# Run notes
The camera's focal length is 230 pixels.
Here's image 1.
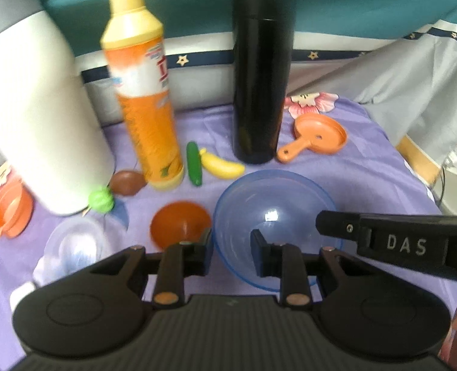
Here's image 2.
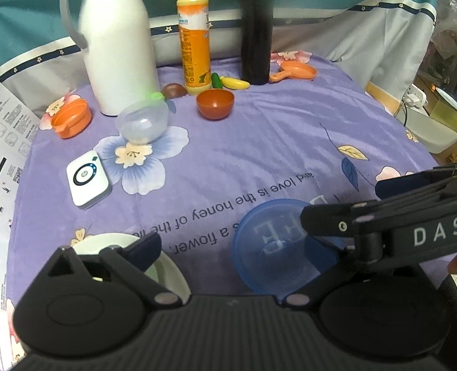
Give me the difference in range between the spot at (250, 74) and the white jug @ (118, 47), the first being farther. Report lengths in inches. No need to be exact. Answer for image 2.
6 inches
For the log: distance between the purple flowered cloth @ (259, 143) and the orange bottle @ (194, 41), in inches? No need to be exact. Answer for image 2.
9 inches
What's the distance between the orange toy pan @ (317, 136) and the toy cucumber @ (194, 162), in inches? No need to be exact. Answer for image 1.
8 inches
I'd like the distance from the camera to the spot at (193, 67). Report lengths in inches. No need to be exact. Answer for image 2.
15 inches
